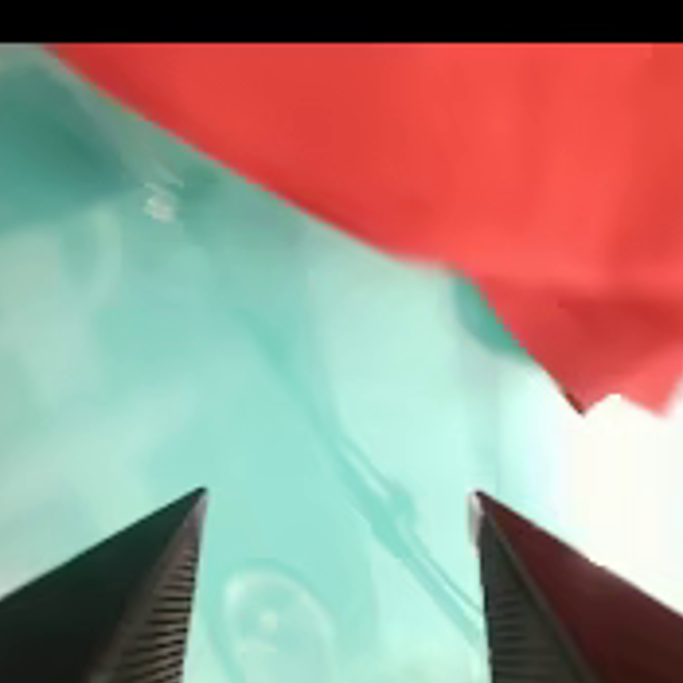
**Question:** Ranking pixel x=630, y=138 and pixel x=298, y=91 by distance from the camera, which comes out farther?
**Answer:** pixel x=630, y=138

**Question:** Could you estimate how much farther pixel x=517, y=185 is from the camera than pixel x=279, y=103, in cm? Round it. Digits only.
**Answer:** 4

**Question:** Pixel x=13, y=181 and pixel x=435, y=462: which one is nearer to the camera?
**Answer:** pixel x=13, y=181

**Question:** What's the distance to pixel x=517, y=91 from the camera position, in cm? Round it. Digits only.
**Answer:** 25

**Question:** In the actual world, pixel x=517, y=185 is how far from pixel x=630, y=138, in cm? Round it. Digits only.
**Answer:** 4

